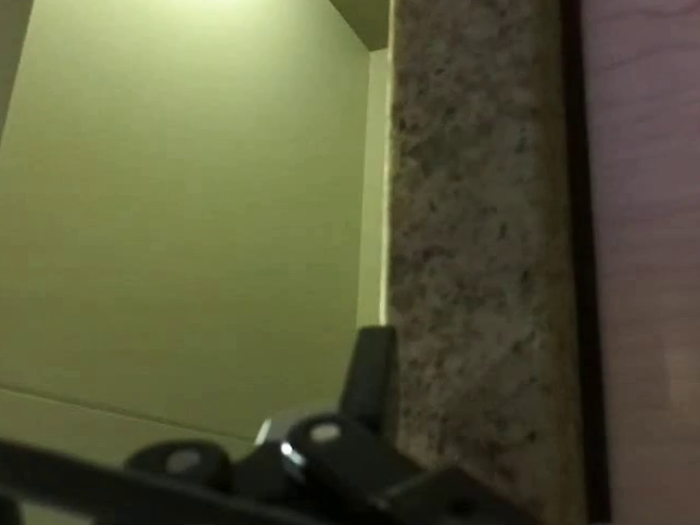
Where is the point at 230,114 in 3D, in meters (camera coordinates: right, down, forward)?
(-0.499, -0.636, 3.545)

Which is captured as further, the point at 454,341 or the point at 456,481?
the point at 454,341

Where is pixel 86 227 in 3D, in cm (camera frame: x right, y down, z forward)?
(-88.0, -11.9, 287.0)

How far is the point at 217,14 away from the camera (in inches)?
136.88

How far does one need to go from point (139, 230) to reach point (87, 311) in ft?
1.22

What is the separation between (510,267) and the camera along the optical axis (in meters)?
0.17

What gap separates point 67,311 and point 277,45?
1.69m

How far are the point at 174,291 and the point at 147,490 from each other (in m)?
3.24

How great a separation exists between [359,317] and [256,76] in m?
1.46

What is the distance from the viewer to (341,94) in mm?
4402

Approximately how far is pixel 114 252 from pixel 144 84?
636 millimetres

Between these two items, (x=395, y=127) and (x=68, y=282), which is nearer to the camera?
(x=395, y=127)

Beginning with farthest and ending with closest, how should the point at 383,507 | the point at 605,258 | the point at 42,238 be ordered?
the point at 42,238 → the point at 605,258 → the point at 383,507

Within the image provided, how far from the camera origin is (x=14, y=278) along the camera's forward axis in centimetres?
262.8

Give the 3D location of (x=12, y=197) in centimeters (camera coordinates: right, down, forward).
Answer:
(-101.5, -19.6, 261.8)

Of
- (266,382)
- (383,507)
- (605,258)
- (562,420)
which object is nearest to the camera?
(383,507)

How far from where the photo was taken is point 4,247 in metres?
2.59

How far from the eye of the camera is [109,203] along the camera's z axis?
116.76 inches

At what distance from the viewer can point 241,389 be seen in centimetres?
362.0

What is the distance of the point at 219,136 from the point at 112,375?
3.600 ft

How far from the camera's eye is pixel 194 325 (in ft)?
11.07

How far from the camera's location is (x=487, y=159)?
7.18 inches
